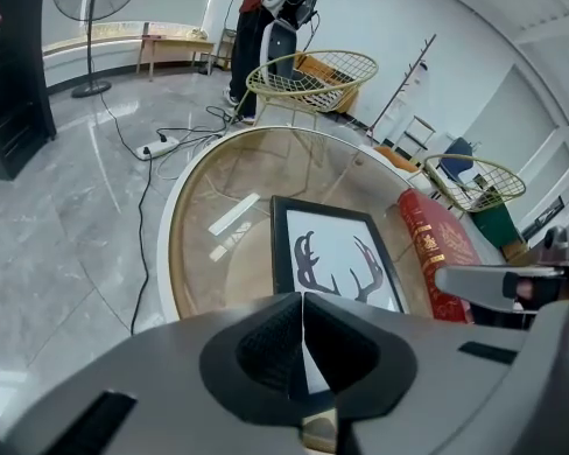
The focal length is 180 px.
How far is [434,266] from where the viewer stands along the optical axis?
204mm

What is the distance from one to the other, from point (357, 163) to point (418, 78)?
2630 mm

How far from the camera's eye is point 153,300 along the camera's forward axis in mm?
457

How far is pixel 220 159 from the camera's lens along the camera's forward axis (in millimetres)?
255

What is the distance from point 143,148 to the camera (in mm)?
691

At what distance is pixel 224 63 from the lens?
2108 mm

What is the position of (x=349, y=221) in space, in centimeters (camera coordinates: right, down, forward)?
(8.3, -0.7, 21.9)

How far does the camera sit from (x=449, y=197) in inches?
24.09

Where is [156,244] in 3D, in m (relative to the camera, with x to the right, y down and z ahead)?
(-0.440, 0.068, 0.549)

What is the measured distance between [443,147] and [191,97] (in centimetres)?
337.5

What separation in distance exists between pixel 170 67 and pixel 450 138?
4.255 meters

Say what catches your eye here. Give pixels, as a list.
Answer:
- round table (205, 256)

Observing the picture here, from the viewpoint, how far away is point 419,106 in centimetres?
181.1

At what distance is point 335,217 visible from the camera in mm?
214

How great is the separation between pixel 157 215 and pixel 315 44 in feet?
10.672

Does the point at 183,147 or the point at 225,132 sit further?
the point at 225,132

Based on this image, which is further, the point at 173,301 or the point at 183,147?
the point at 183,147

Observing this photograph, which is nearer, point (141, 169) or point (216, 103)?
point (141, 169)
